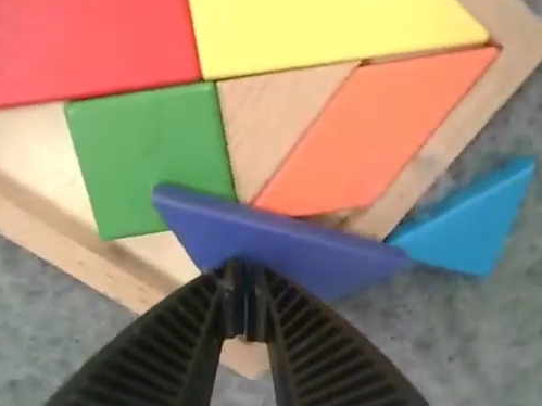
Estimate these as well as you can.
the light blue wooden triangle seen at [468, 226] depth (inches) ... 5.1
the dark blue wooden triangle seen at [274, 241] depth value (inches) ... 4.6
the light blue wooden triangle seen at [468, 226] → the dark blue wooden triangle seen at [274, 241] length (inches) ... 2.1
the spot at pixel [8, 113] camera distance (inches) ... 4.5
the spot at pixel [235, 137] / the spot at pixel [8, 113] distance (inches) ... 2.1
